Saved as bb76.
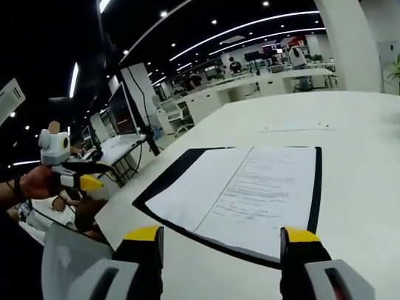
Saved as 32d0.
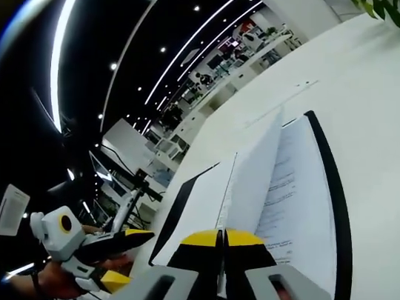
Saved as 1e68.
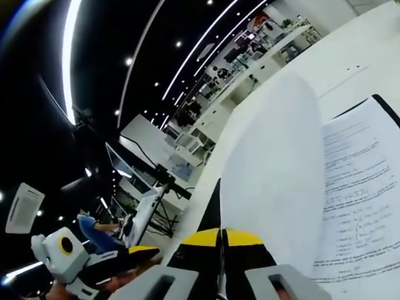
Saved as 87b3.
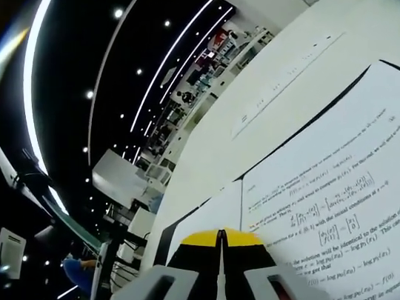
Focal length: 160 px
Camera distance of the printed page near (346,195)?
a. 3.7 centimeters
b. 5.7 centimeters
b.
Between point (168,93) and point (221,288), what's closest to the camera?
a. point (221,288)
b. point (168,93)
a.
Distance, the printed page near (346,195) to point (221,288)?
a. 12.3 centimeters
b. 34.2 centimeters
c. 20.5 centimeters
a.
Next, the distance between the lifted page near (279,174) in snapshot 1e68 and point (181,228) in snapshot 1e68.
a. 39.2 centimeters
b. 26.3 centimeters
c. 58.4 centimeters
a.
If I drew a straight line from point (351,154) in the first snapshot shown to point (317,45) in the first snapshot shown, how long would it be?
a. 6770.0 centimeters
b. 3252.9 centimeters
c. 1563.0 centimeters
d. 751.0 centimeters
d.
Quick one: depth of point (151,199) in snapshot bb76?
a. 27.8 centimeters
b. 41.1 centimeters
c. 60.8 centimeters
b.
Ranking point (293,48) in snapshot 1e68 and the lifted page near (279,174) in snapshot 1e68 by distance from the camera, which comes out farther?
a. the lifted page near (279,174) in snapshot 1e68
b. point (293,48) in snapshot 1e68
b.
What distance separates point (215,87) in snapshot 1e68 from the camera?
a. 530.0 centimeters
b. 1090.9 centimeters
a.
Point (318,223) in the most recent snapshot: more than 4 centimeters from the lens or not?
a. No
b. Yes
b.
